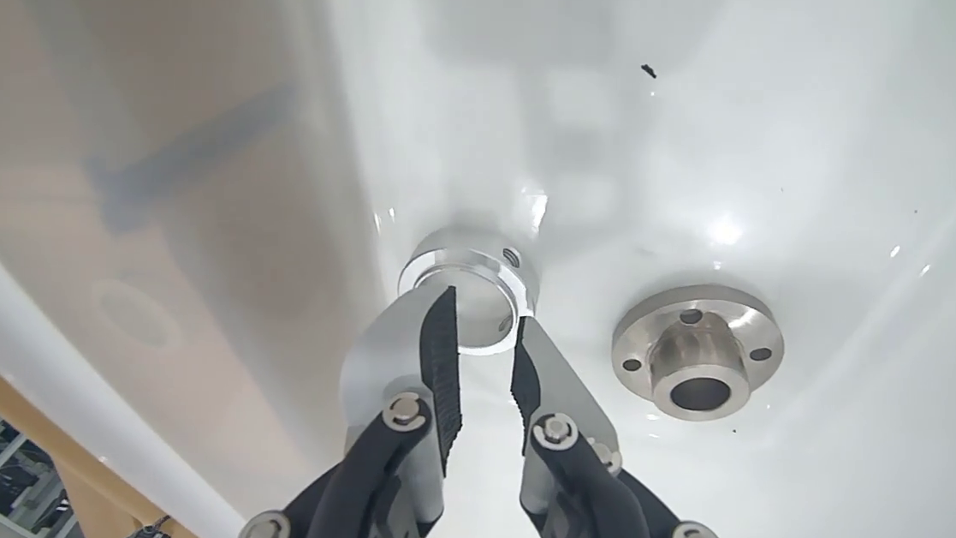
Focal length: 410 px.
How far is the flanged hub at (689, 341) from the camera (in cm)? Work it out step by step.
Physical size ≈ 4.6 cm
Edges: (643, 299), (750, 396)
Apparent size = √((750 − 643)² + (396 − 299)²) = 144 px
Depth = focal length × physical size ÷ apparent size = 410 × 4.6 ÷ 144 = 13.1 cm
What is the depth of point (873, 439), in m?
0.164
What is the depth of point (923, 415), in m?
0.150
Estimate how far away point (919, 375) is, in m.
0.138
